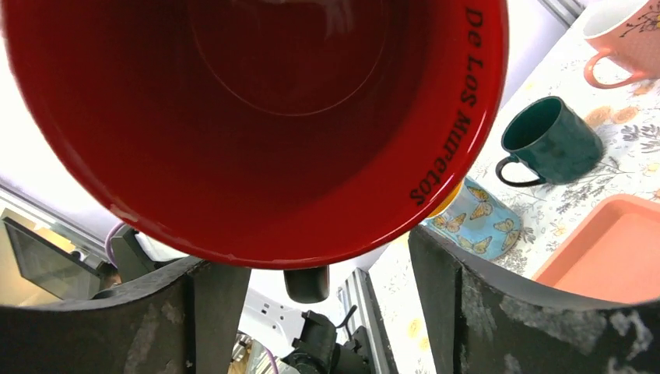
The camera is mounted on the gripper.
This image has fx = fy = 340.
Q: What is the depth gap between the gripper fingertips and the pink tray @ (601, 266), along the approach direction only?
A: 7.0cm more.
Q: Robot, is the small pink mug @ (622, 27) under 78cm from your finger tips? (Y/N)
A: Y.
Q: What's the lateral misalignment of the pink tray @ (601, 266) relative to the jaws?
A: 26.3cm to the right.
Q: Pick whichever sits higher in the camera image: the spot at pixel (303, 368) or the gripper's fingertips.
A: In the camera image, the gripper's fingertips appear higher than the spot at pixel (303, 368).
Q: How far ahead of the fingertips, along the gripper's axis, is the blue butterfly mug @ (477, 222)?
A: The blue butterfly mug @ (477, 222) is 17.0cm ahead.
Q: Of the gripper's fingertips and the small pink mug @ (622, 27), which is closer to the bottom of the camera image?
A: The gripper's fingertips are nearer the bottom of the camera image than the small pink mug @ (622, 27).
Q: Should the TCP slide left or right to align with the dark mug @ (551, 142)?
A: Right, that's it.
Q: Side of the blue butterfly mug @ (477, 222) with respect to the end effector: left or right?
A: Right, no doubt.
